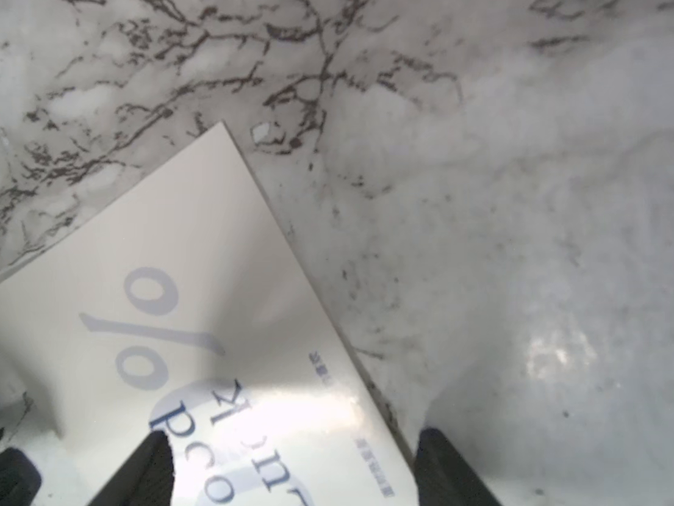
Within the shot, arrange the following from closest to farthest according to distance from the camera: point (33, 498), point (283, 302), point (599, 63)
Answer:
1. point (599, 63)
2. point (283, 302)
3. point (33, 498)

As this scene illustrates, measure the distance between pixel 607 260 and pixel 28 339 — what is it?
147 mm

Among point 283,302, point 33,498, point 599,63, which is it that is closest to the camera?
point 599,63

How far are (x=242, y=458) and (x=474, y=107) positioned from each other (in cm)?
9.8

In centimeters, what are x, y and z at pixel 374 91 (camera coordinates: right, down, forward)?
(0.7, -3.0, 8.1)

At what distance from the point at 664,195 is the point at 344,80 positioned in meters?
0.061

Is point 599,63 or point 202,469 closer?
point 599,63

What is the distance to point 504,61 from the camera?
7.6 cm

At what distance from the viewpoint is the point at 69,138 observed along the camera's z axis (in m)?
0.095

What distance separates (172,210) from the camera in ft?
0.313

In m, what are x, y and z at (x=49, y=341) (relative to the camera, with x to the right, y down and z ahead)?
(-0.084, 0.024, 0.113)

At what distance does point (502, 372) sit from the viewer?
9.2 centimetres

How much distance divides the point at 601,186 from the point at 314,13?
62 millimetres

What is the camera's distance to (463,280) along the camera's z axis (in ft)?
0.290

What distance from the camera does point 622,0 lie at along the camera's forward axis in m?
0.072

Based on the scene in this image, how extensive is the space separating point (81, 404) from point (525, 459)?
0.118m

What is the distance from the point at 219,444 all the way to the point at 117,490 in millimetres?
38

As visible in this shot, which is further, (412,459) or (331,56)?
(412,459)

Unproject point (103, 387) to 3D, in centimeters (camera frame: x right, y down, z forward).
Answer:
(-6.7, 3.6, 11.3)

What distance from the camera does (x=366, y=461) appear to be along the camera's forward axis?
10.4 centimetres

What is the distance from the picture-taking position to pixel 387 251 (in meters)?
0.089

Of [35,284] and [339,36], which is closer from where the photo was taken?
[339,36]

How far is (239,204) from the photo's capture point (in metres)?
0.092
